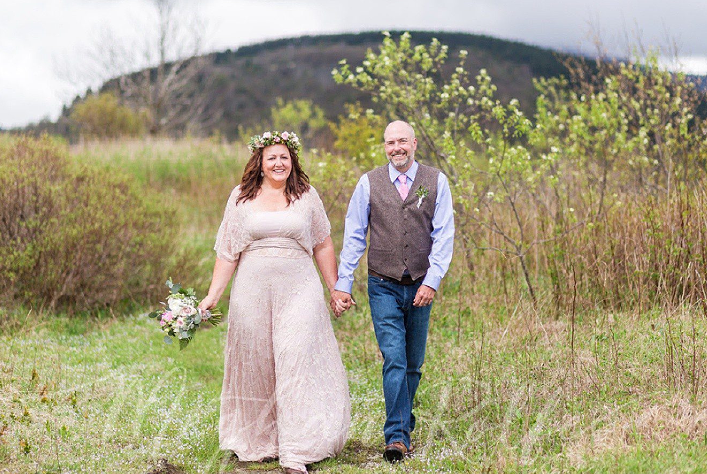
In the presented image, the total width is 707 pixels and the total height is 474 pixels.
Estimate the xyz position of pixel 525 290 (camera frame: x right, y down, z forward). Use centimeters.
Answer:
(191, 60, 847)

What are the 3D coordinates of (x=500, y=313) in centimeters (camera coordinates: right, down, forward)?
(152, 79, 792)

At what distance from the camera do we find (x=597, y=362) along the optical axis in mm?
6039

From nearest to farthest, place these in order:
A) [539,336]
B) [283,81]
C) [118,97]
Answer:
1. [539,336]
2. [118,97]
3. [283,81]

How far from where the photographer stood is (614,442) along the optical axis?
15.4ft

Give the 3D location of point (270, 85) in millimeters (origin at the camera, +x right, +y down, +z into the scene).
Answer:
(-6747, -12314, 61393)

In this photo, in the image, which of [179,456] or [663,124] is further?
[663,124]

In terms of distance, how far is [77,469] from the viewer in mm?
4870

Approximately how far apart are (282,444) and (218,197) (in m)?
12.3

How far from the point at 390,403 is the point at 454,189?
4.27 metres

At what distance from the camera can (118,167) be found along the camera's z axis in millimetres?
14035

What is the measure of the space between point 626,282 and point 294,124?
93.0 feet

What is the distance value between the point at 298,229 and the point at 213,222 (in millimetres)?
10692

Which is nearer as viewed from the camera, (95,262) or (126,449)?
(126,449)

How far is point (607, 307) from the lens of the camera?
7757mm

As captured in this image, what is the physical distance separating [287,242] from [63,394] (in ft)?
8.71

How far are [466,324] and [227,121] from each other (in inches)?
1965

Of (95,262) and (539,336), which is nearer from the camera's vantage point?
(539,336)

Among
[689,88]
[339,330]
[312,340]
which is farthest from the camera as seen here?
[689,88]

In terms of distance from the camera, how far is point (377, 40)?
6383 centimetres

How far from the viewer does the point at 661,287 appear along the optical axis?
7.60m

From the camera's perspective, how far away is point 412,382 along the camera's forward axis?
543 centimetres

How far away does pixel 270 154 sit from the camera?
526 cm
